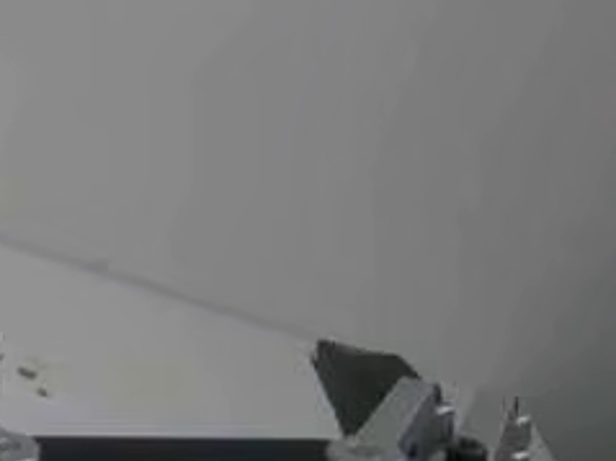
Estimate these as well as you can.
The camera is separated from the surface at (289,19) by 19.5 inches.
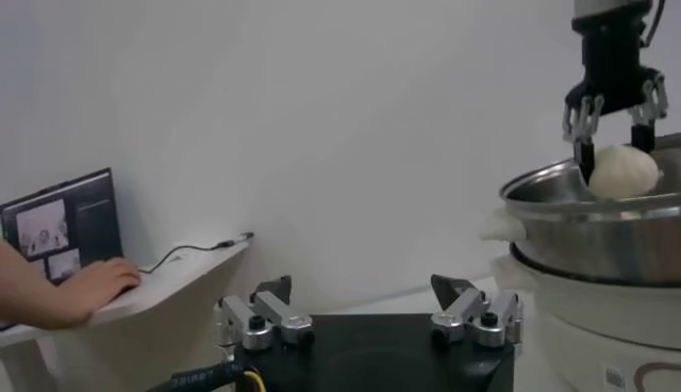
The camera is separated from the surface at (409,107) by 28.1 inches.
